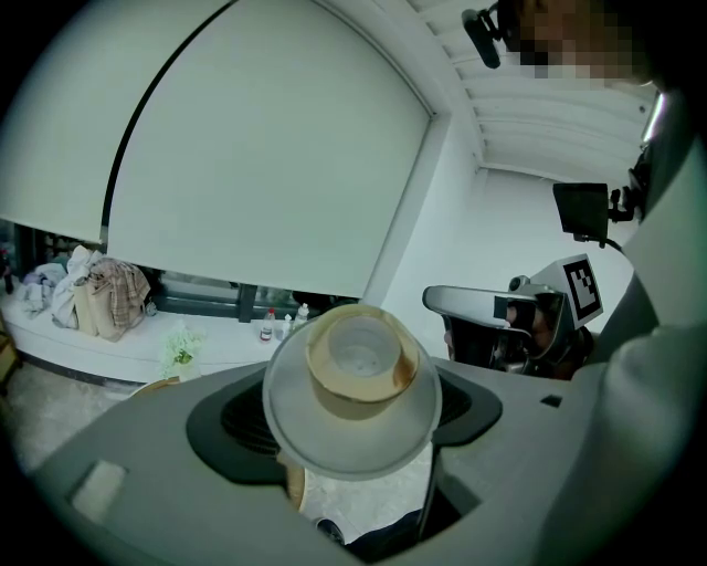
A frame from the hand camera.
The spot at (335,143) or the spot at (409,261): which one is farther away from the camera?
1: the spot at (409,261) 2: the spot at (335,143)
1: the spot at (409,261)
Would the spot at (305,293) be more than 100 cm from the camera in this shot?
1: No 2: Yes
2: Yes
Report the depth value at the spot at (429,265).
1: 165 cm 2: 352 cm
1: 165 cm
